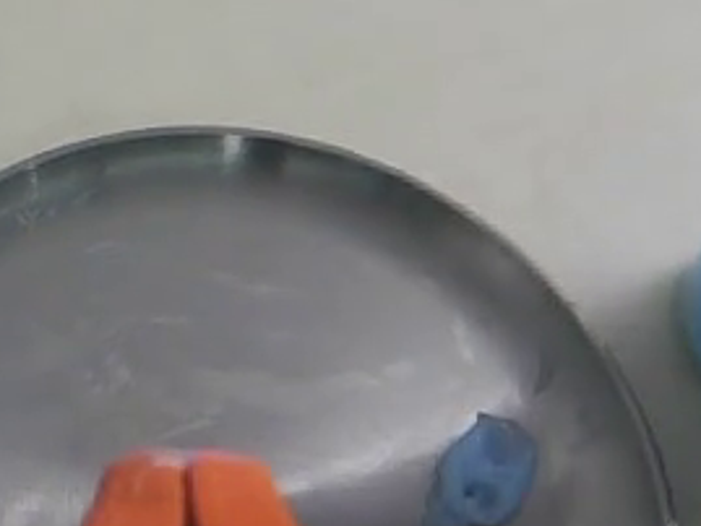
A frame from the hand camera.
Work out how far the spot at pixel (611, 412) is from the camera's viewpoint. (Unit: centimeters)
~40.4 centimeters.
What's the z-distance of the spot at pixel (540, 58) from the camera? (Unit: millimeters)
~495 millimeters.
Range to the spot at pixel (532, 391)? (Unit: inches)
~16.2 inches.
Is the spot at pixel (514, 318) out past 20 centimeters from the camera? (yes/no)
Yes.
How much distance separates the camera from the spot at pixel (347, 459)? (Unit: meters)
~0.391 meters.
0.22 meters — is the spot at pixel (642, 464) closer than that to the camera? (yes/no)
No.
